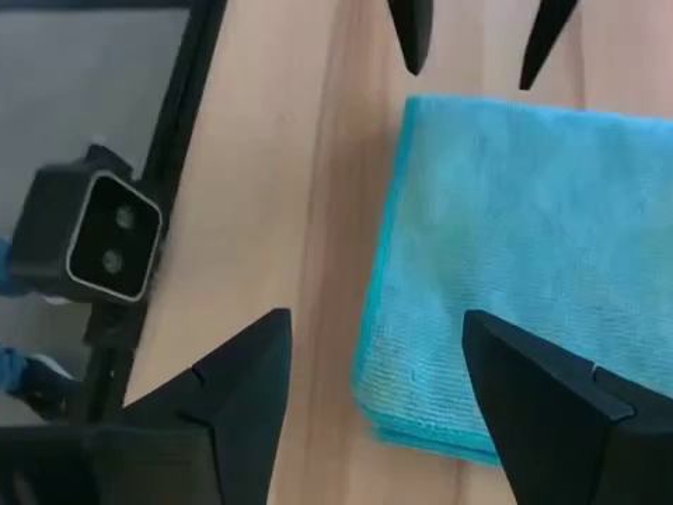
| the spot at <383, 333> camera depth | 17 centimetres. |
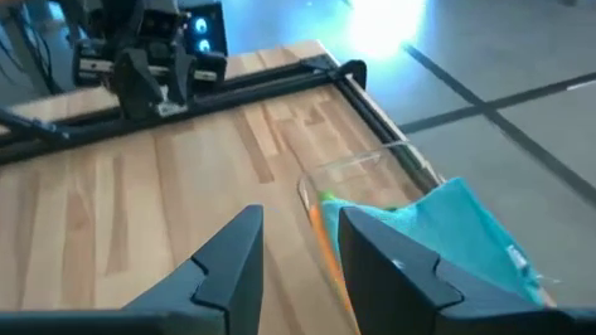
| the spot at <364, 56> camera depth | 255 centimetres. |
